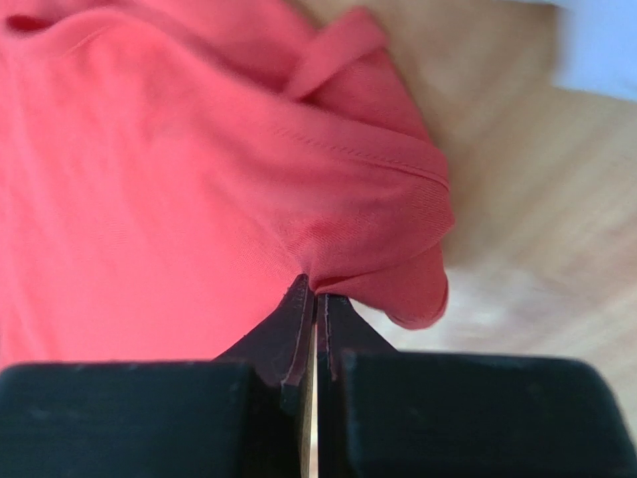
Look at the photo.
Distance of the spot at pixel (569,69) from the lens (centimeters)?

9.3

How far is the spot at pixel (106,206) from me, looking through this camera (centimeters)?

21.9

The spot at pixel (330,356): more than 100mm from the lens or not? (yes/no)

no

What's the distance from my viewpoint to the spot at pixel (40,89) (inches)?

8.0

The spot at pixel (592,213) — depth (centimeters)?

12.3

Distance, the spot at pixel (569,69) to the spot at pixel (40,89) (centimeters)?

22.1

